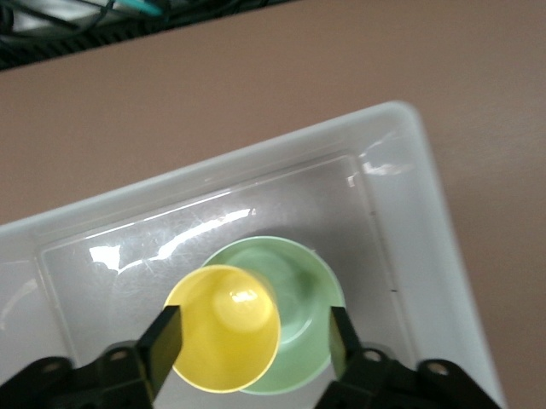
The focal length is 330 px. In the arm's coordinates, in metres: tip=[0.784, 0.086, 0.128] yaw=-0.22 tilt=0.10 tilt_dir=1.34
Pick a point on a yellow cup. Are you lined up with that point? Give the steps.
Yellow cup: pixel (223, 327)
Where the gripper would land: (262, 289)
Error right in the image ≈ -0.035 m
Error up in the image ≈ -0.037 m
Image right, in the arm's axes = (cos(yaw), sin(yaw)) = (cos(-0.22), sin(-0.22)) = (0.976, -0.218)
Image up, in the arm's axes = (-sin(yaw), cos(yaw)) = (0.218, 0.976)
Move = error right × image right + error up × image up = -0.035 × (0.976, -0.218) + (-0.037) × (0.218, 0.976) = (-0.042, -0.028) m
Target = tip + move = (0.784, 0.086) + (-0.042, -0.028) = (0.742, 0.058) m
Length of the move = √((-0.042)² + (-0.028)²) = 0.050 m
Lined up (within 0.02 m)? 0.050 ≥ 0.02, so no
